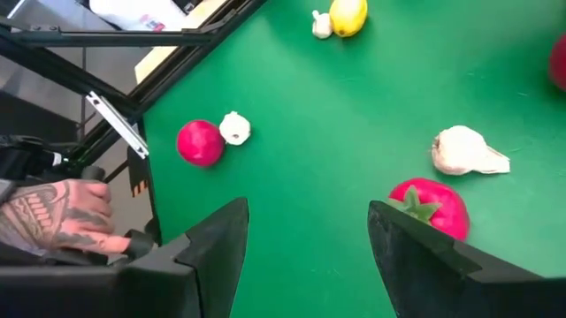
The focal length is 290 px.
Question: Please state where the white garlic bulb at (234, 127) is relative to the camera as three numbers (x, y, z) in centimeters, using axes x right, y down, z forward.
Answer: -7.0, -4.7, 40.8

